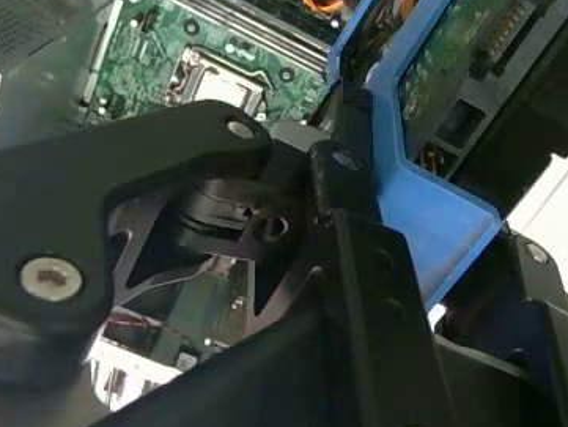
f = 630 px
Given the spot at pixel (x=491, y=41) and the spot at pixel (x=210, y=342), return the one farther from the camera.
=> spot at pixel (x=210, y=342)
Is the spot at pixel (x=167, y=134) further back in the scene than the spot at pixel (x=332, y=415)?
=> Yes.
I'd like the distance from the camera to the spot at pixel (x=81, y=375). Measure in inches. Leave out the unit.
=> 3.0
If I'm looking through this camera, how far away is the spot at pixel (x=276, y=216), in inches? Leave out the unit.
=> 4.5
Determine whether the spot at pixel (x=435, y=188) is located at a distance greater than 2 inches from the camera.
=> Yes.
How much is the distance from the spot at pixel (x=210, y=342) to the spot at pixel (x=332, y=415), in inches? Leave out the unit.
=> 15.4
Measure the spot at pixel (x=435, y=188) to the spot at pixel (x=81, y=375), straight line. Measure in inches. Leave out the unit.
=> 2.8
